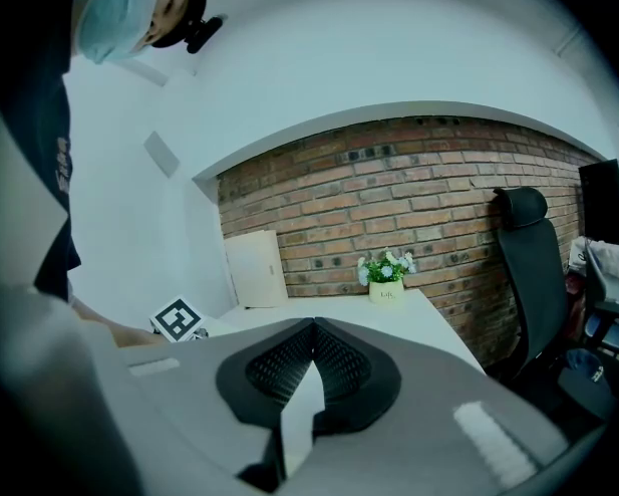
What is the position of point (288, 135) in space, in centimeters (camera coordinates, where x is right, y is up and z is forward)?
(-8.1, 41.9, 48.3)

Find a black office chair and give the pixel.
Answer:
[525,279]

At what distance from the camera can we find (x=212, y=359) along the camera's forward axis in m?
0.046

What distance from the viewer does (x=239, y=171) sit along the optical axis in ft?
2.237

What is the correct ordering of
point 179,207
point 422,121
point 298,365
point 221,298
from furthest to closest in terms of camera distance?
1. point 221,298
2. point 179,207
3. point 422,121
4. point 298,365

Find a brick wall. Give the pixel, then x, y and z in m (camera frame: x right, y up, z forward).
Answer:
(423,205), at (0.425, 0.157, 0.470)

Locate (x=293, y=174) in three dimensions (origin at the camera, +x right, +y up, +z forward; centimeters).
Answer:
(-7.0, 31.4, 60.5)

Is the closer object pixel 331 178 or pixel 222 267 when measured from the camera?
pixel 331 178

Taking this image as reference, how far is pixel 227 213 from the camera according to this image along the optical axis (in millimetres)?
739

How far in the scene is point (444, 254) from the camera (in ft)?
1.528

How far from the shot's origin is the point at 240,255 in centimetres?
60.8

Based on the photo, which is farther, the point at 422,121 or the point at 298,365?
the point at 422,121

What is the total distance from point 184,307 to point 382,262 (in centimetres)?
52.8

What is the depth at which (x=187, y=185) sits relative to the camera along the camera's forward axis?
59.0 cm

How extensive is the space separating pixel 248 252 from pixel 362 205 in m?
0.487

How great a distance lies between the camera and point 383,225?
529 millimetres

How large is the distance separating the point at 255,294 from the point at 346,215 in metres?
0.499

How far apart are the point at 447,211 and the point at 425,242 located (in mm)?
153

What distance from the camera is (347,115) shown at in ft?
1.333
